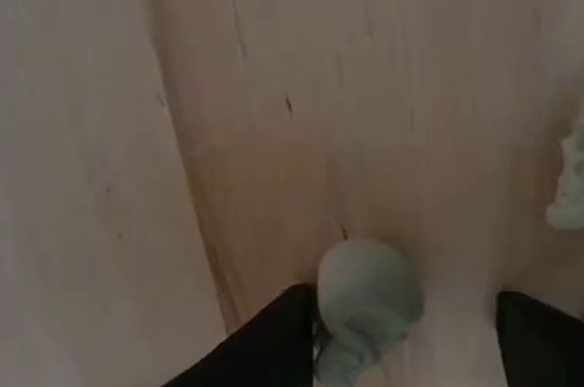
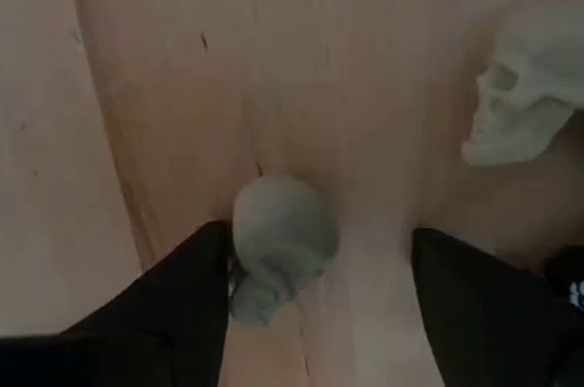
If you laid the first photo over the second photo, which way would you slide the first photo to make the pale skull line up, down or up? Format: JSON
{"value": "up"}
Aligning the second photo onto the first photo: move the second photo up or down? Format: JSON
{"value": "down"}
